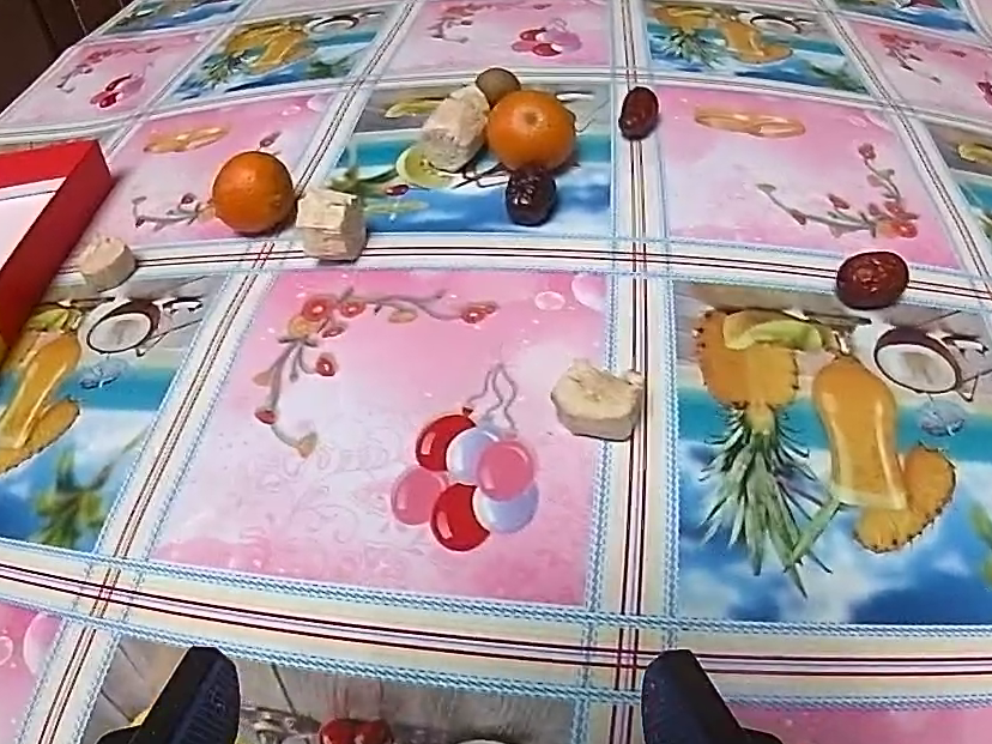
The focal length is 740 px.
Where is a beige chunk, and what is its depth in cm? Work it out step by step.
Location: (594, 403)
Endpoints: (553, 391), (641, 411)
Apparent span = √((641 − 553)² + (411 − 391)²) = 90 px
Actual span ≈ 2.5 cm
Distance = focal length × actual span / apparent span = 740 × 2.5 / 90 = 20.6 cm
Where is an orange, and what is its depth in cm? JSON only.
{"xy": [527, 132], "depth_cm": 26.7}
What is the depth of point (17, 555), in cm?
21.3
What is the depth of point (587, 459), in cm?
20.3
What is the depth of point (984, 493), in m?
0.174
